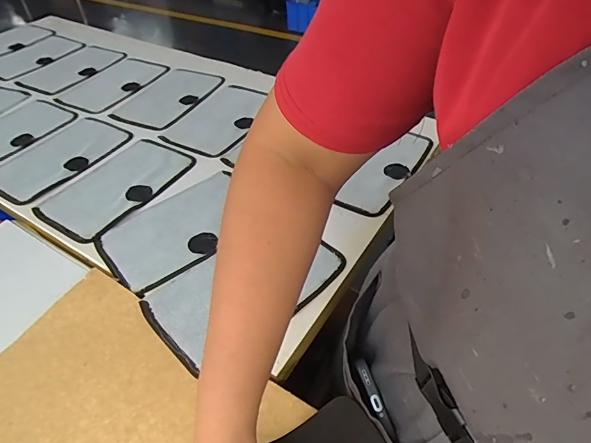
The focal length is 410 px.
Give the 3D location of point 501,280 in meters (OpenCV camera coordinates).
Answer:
(0.076, 0.022, 0.151)

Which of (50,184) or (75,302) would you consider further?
(50,184)

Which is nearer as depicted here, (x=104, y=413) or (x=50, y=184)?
(x=104, y=413)

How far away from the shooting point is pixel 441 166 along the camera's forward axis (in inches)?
6.99

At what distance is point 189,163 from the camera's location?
65.5 cm

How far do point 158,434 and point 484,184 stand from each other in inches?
14.34

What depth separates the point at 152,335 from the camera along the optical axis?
0.451 metres

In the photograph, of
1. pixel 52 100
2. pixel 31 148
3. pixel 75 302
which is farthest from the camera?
pixel 52 100

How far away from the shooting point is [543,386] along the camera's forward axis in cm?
14.3

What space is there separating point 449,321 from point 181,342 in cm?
32.6

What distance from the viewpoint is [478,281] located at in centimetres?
16.0

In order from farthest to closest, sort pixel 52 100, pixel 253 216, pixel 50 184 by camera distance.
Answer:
pixel 52 100, pixel 50 184, pixel 253 216

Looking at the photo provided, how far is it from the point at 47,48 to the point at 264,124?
98.3cm

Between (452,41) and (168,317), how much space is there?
0.399 meters

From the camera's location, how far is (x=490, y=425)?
6.54 inches

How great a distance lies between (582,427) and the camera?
0.436ft

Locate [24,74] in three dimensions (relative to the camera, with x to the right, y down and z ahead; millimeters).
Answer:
(-606, -328, 910)

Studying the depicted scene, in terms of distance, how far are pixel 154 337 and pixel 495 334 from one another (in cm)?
38.3

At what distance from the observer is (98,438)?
37.7 centimetres

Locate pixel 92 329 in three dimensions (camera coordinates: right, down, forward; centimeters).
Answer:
(-22.8, 12.1, 45.8)

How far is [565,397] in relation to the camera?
0.448 feet

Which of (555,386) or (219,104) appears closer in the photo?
(555,386)
